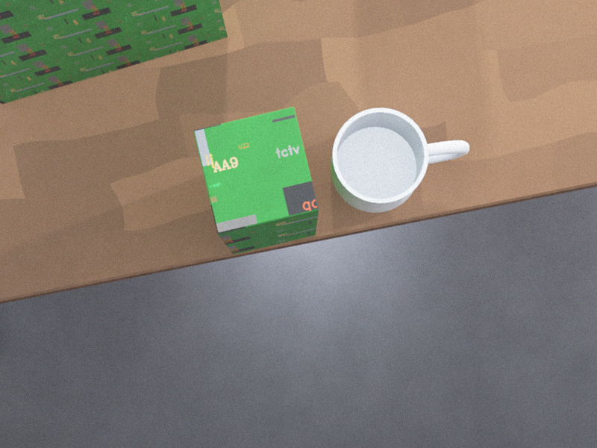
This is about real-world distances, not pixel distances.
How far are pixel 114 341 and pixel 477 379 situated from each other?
1.664 ft

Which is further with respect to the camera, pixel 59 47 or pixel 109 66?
pixel 109 66

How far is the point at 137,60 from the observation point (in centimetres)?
111.1

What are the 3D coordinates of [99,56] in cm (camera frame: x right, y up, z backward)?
(-15.7, 13.2, -106.0)

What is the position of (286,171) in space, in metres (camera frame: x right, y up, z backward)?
(-0.008, 0.035, -0.901)

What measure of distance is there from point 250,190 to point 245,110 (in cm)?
23.0

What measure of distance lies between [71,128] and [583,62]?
429 millimetres

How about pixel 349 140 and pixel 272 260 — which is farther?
pixel 272 260

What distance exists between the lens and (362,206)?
3.549ft

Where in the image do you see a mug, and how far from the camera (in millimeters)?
[384, 159], 1111 millimeters

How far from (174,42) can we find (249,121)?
211 mm

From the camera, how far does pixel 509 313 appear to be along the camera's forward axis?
1.877m

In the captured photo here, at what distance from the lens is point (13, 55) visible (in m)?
0.984

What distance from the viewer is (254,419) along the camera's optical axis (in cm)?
186.5

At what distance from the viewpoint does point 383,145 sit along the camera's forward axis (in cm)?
111.2

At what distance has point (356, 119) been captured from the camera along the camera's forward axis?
1.044 meters

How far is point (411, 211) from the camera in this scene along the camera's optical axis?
111.1 centimetres
